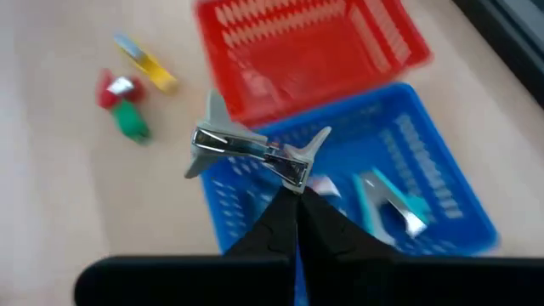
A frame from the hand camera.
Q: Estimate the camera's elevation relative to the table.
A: 22 cm
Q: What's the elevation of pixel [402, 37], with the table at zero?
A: 4 cm
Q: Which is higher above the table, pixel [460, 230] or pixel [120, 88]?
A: pixel [460, 230]
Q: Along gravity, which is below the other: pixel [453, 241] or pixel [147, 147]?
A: pixel [147, 147]
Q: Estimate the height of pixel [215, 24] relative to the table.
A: 4 cm
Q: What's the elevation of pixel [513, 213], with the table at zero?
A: 0 cm
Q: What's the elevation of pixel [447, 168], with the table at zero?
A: 5 cm
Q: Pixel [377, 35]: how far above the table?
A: 2 cm
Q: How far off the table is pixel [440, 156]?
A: 5 cm
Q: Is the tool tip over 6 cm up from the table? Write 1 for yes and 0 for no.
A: 1
